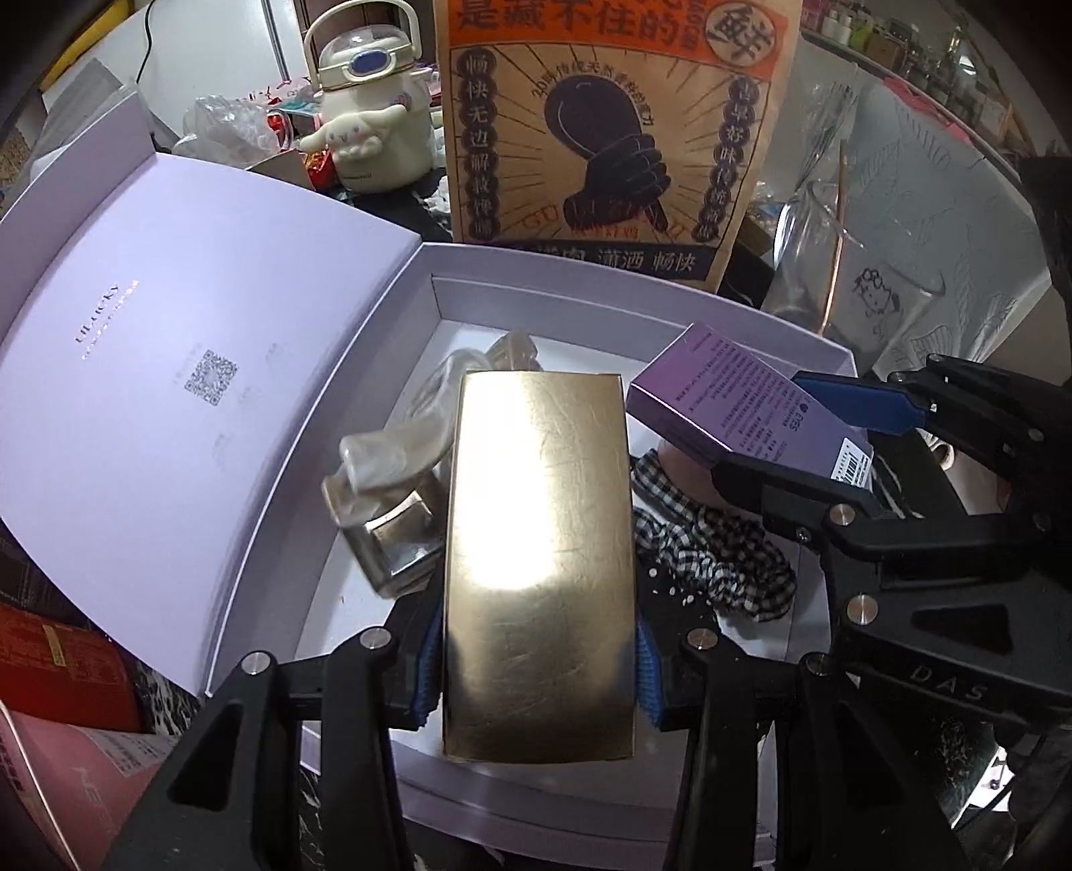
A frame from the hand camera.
Of the gold box @ column 541, row 597 and the lavender gift box @ column 705, row 394, nearest the camera position is the gold box.
The gold box @ column 541, row 597 is roughly 4 centimetres across.
The distance from the camera to the cartoon kettle @ column 374, row 131 is 23 centimetres.
